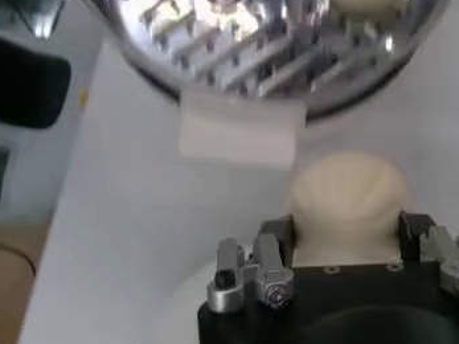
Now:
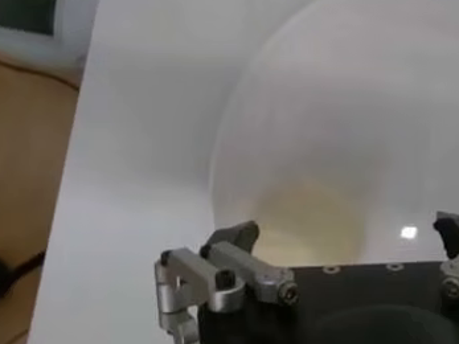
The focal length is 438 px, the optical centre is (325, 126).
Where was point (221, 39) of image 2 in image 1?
[133, 286]
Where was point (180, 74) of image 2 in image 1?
[101, 316]
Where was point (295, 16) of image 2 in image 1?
[188, 266]
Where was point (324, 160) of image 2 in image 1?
out of view
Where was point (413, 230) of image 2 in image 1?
out of view
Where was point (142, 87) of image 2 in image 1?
[71, 329]
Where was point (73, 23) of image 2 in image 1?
[20, 188]
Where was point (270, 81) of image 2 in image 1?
[168, 319]
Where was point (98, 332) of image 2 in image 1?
out of view
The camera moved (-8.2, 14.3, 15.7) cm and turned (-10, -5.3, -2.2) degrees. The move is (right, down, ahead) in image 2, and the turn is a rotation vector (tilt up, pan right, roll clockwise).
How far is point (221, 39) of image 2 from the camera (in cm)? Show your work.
Same point in image 1: (133, 286)
Lens distortion: small
Without the rotation = (133, 286) rotated by (10, 5.3, 2.2) degrees = (183, 194)
Parallax in y = 194 - 39 = 155 px
Pixels from centre = 194 - 126 = 68 px
Depth = (focal length * move down - pixels from centre * move ahead) / parallax = (438 * 14.3 - 68 * 15.7) / 155 = (6263.4 - 1067.6) / 155 = 5195.8 / 155 = 33.5 cm
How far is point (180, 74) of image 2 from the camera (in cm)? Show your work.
Same point in image 1: (101, 316)
Lens distortion: small
Without the rotation = (101, 316) rotated by (10, 5.3, 2.2) degrees = (155, 218)
Parallax in y = 218 - 74 = 144 px
Pixels from centre = 218 - 126 = 92 px
Depth = (focal length * move down - pixels from centre * move ahead) / parallax = (438 * 14.3 - 92 * 15.7) / 144 = (6263.4 - 1444.4) / 144 = 4819 / 144 = 33.5 cm
